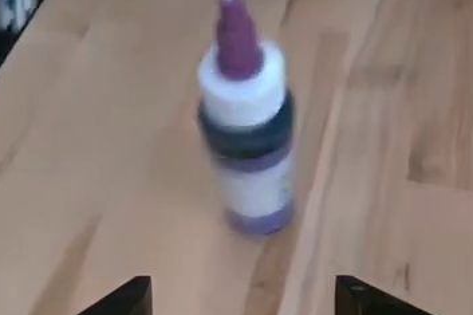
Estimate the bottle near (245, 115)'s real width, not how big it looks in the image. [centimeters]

3.2 centimeters, roughly.

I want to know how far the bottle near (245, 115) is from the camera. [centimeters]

It's about 13.9 centimeters away.

